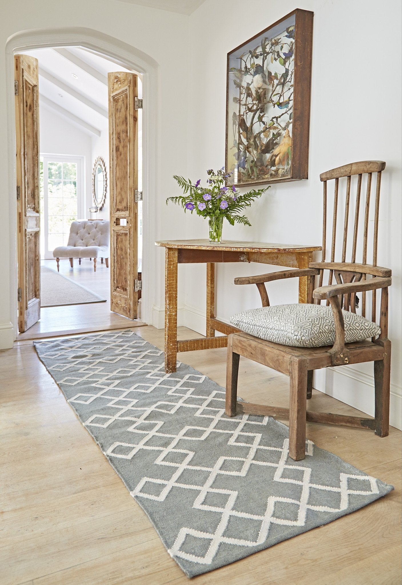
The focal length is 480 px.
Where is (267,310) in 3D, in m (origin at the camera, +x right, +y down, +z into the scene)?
(0.29, 0.08, 2.06)

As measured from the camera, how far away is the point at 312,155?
262 cm

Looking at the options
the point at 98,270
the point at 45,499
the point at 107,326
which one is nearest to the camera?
the point at 45,499

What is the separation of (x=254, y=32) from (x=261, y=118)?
24.0 inches

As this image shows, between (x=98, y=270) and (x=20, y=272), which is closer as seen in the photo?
(x=20, y=272)

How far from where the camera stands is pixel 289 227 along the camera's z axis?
2.84 meters

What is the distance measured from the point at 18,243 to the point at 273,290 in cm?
204

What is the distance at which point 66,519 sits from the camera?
1467 mm

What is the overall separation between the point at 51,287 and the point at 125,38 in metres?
3.29

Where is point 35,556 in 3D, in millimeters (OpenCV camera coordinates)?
(-454, 721, 1300)

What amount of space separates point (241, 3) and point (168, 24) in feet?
2.91

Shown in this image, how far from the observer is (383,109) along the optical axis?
2141 mm

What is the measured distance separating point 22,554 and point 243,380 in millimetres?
1625

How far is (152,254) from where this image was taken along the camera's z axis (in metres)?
4.09

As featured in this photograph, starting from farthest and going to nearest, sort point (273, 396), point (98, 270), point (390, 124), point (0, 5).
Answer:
point (98, 270)
point (0, 5)
point (273, 396)
point (390, 124)

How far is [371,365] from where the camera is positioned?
2.31 metres

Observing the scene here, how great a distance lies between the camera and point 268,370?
2939 millimetres

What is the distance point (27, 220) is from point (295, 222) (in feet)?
7.39

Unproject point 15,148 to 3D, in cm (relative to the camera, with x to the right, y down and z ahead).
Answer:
(-136, -105, 348)

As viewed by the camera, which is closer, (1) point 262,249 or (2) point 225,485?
(2) point 225,485

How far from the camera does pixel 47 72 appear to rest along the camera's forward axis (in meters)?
8.03

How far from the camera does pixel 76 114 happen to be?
30.7 feet

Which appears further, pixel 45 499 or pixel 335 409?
pixel 335 409
